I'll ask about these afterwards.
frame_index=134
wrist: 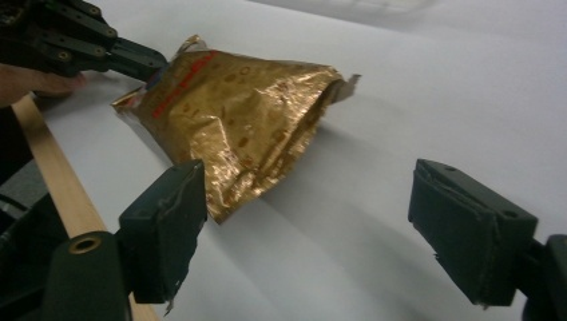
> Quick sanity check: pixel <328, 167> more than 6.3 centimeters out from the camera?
yes
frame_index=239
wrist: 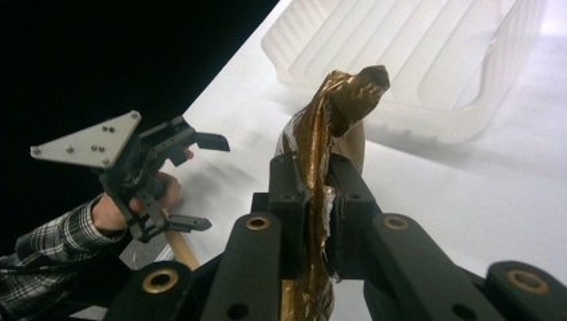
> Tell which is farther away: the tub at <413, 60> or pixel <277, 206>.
The tub at <413, 60> is more distant.
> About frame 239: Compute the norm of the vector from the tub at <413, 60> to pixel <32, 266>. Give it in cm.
About 52.8 centimeters.
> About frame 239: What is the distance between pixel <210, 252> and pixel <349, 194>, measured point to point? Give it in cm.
Best guess: 28.9 centimeters.
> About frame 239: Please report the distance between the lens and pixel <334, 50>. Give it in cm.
Close to 31.5 centimeters.
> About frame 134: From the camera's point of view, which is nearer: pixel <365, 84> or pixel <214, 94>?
I'd say pixel <214, 94>.
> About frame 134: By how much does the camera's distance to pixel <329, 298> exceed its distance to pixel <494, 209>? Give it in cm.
By about 6.0 centimeters.
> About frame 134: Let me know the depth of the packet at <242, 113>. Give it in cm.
About 14.4 centimeters.
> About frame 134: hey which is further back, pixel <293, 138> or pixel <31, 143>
Looks like pixel <31, 143>.
